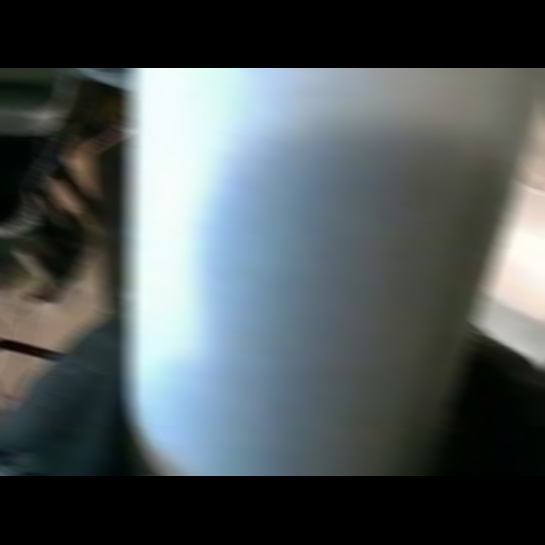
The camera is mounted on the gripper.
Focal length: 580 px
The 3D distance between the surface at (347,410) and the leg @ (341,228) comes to 2.1 centimeters.
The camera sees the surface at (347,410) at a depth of 6.2 centimeters.
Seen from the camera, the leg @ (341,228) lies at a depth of 5.3 centimeters.
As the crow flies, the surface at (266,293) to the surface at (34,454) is 3.1 centimeters.
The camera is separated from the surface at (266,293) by 5.6 centimeters.
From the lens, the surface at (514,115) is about 5.4 centimeters away.
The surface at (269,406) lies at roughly 6.1 centimeters from the camera.
